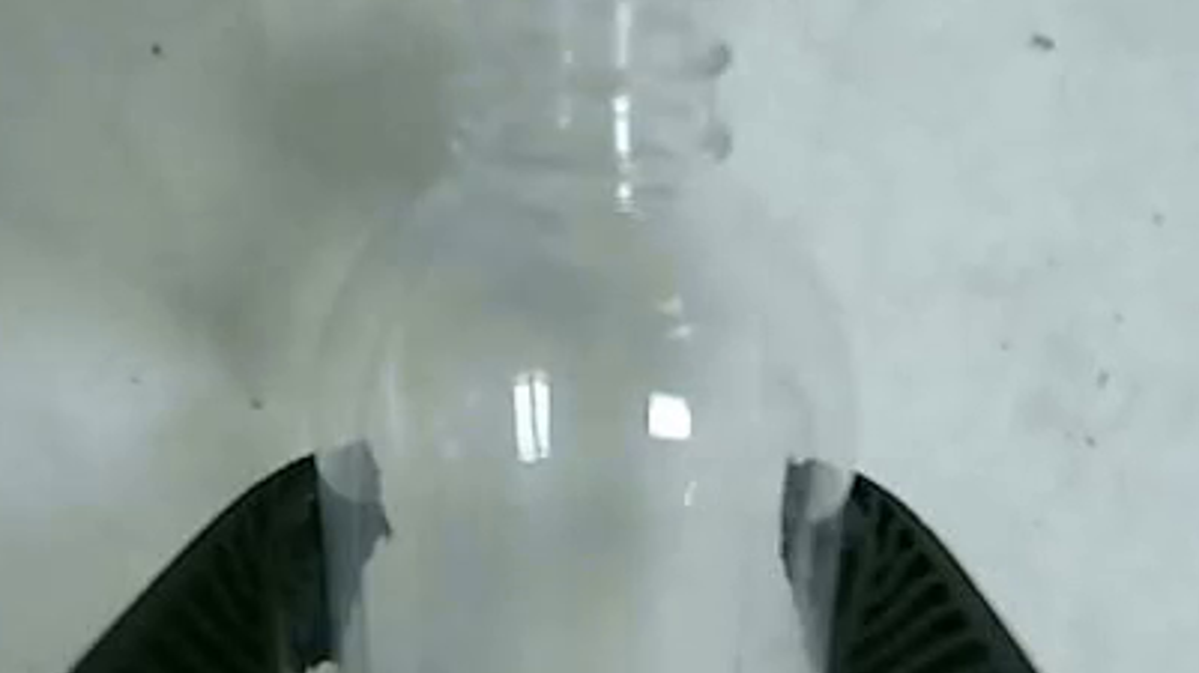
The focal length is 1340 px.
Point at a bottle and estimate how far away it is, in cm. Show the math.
Location: (587, 459)
Edge pixels: (324, 515), (832, 515)
Apparent size = 832 − 324 = 508 px
Physical size ≈ 5.0 cm
Depth = focal length × physical size ÷ apparent size = 1340 × 5.0 ÷ 508 = 13.2 cm
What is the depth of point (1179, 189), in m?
0.141
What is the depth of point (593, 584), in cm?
14.3
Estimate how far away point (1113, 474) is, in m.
0.152
